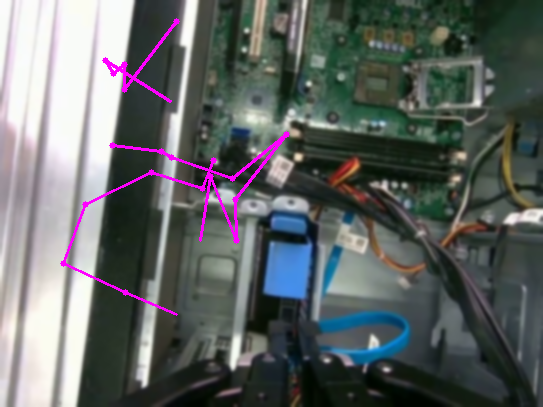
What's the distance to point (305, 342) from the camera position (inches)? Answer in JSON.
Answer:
{"result_in": 5.2}
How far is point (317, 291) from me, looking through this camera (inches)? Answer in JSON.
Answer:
{"result_in": 6.8}
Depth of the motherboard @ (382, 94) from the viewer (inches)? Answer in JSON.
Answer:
{"result_in": 12.3}
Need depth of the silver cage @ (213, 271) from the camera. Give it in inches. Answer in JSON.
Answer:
{"result_in": 12.4}
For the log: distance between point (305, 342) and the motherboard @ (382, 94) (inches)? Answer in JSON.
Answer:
{"result_in": 10.2}
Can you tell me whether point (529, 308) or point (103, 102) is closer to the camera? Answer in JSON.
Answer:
{"result": "point (529, 308)"}
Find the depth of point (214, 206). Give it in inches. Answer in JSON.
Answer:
{"result_in": 6.8}
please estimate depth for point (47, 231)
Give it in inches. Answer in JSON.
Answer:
{"result_in": 12.4}
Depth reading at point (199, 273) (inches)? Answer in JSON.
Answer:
{"result_in": 12.4}
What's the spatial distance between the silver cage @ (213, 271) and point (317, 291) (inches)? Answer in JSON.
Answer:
{"result_in": 6.4}
